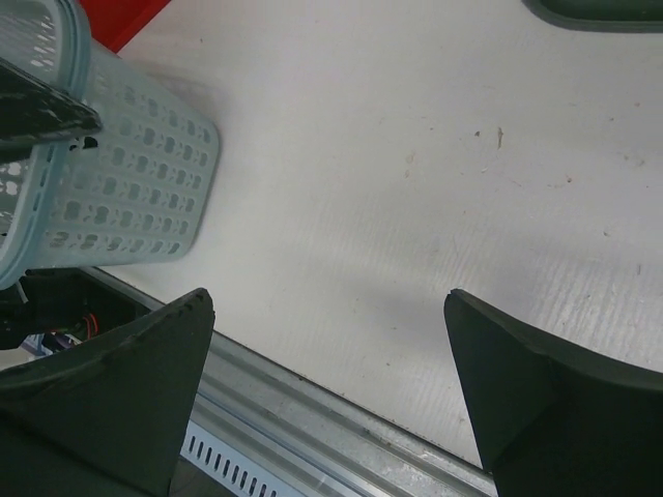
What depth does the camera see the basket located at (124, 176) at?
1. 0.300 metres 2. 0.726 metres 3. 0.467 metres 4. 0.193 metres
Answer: 1. 0.300 metres
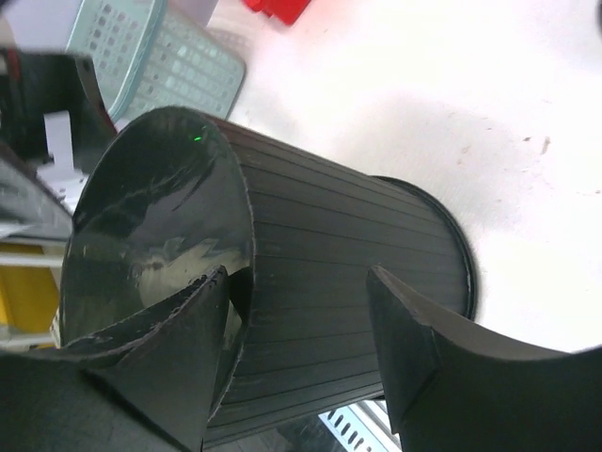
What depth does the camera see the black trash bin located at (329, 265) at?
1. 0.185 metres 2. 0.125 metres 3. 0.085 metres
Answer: 1. 0.185 metres
